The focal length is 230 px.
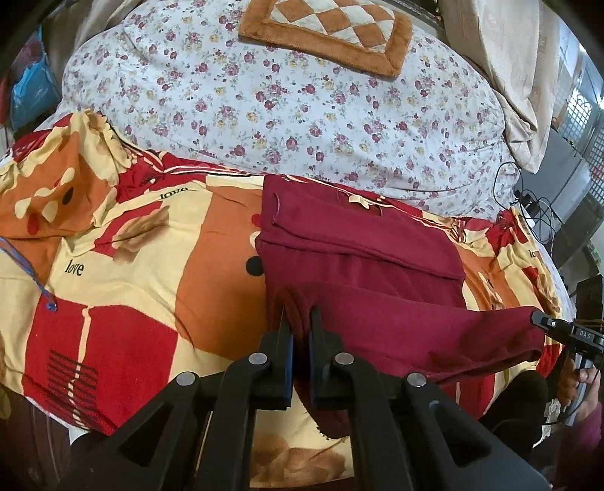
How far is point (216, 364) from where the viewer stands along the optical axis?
0.201 metres

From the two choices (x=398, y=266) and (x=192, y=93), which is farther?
(x=192, y=93)

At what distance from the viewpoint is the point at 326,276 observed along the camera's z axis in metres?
0.298

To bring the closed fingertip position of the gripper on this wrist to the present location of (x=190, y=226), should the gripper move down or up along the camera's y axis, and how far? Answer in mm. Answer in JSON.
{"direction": "up", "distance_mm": 74}

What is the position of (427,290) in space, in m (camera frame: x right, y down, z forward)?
(0.201, 0.060, 0.333)

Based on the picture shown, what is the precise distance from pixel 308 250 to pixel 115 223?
31.8 cm

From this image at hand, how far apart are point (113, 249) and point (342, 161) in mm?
478

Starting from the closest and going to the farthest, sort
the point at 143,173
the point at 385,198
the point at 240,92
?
the point at 143,173 → the point at 240,92 → the point at 385,198

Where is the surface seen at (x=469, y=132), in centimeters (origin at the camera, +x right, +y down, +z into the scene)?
(53.6, -38.6, 52.6)

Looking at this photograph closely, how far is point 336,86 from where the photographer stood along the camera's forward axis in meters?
0.440

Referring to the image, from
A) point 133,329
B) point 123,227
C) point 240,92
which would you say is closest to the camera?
point 133,329

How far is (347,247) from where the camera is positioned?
0.329 metres

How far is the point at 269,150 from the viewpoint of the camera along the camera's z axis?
1.503ft

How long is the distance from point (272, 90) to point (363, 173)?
0.284 meters

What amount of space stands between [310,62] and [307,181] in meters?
0.295

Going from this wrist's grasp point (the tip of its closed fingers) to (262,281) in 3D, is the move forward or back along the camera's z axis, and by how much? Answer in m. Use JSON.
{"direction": "forward", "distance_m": 0.145}

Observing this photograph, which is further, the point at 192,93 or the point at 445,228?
the point at 445,228

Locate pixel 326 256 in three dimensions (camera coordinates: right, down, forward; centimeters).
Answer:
(3.4, 0.4, 32.0)

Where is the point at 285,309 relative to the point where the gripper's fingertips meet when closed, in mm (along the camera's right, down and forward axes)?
(-7, -8, -23)

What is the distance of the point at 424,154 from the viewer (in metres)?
0.527

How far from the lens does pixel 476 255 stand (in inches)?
19.98

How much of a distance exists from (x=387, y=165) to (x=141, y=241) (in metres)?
0.521

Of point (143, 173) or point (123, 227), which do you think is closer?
point (123, 227)

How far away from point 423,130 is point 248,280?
1.949 ft

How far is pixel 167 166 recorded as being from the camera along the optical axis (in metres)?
0.415

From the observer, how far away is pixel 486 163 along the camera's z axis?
1.851 ft

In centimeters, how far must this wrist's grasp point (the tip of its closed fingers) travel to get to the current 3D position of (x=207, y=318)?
14.5
